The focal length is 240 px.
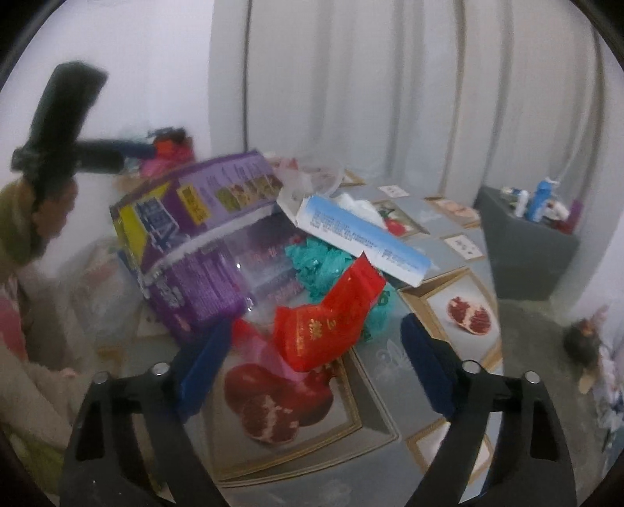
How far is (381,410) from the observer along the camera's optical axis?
17.1 centimetres

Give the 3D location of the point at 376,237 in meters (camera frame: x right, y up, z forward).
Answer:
(0.061, 0.022, 0.237)

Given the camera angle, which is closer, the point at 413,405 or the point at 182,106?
the point at 413,405

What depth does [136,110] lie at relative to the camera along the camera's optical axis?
0.868 meters

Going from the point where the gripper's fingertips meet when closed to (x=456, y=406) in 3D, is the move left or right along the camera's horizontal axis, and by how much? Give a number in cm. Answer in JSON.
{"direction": "right", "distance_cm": 4.5}

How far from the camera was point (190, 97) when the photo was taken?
0.888 meters

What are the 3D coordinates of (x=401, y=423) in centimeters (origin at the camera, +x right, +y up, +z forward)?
(7.1, -13.7, 16.0)

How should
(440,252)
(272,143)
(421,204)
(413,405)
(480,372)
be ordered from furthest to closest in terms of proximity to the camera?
(272,143), (421,204), (440,252), (413,405), (480,372)

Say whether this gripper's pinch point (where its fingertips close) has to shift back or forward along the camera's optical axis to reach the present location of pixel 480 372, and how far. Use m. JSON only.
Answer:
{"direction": "back", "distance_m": 0.063}

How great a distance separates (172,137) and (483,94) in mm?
1485

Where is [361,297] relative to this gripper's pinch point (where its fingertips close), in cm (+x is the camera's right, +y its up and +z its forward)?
(3.6, 0.5, 6.3)

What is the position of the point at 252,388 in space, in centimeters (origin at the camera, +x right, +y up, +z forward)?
(-5.4, -10.9, 18.0)

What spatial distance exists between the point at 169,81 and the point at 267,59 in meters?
0.529

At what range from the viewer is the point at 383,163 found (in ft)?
3.654

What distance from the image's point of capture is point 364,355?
0.216 meters

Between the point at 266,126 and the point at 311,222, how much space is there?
1.191 meters

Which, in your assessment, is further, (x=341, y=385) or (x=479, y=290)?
(x=479, y=290)

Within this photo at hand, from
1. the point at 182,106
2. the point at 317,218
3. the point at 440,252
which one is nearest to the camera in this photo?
the point at 317,218

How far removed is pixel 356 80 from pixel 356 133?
28.8 centimetres

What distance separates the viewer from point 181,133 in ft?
3.283

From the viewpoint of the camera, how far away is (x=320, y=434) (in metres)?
0.153

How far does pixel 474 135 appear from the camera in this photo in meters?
0.782

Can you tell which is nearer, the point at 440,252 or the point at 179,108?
the point at 440,252

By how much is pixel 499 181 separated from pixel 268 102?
1240mm

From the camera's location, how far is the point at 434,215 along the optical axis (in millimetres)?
459

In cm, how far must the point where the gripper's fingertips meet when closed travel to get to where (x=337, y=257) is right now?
11.4

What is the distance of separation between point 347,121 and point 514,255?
989 mm
